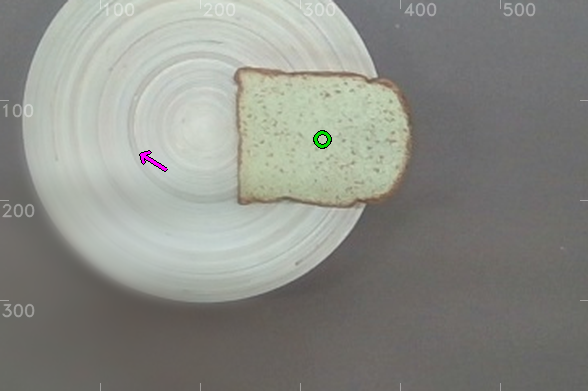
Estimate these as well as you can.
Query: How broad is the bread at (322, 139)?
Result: 0.142 m
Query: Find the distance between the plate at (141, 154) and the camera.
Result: 0.555 m
